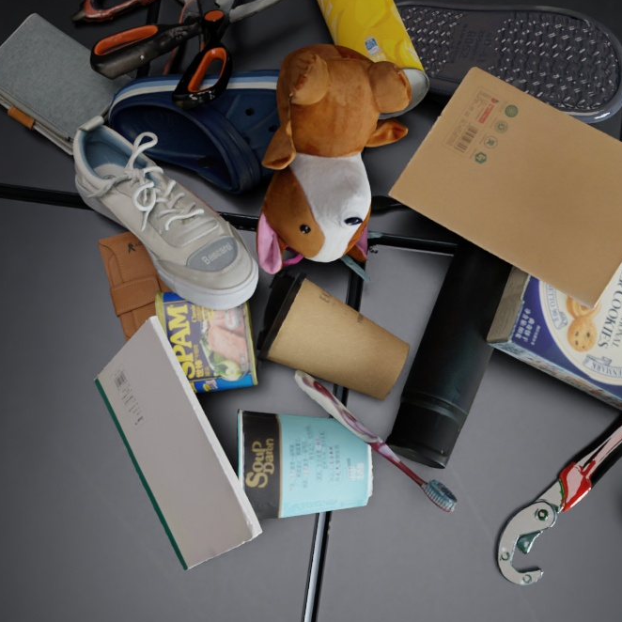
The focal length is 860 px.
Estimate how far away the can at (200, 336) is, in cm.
80.4
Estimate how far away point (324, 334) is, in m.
0.768
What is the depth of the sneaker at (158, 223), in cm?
79.2
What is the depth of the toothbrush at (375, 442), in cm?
76.0
